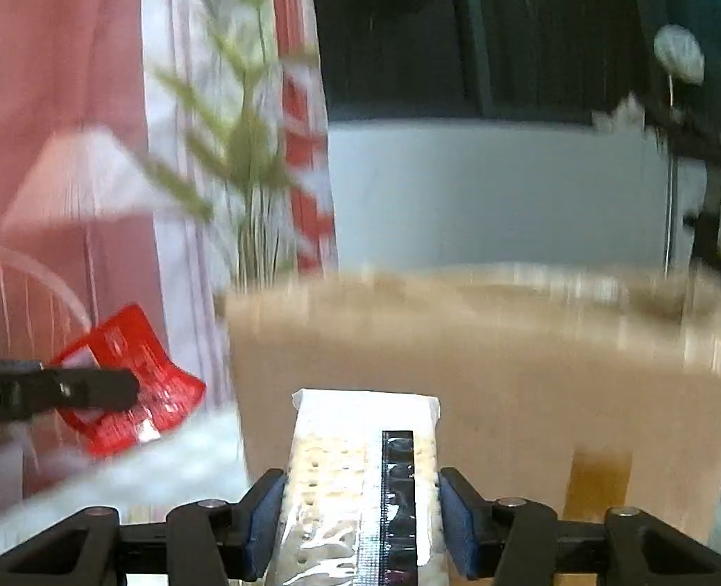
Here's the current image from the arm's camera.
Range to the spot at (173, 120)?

Maybe 696 millimetres.

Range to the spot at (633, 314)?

Maybe 351 millimetres.

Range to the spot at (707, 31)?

Maybe 1368 millimetres.

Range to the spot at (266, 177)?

Maybe 846 millimetres.

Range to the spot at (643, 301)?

Maybe 355 millimetres.

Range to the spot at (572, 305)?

Maybe 384 millimetres.

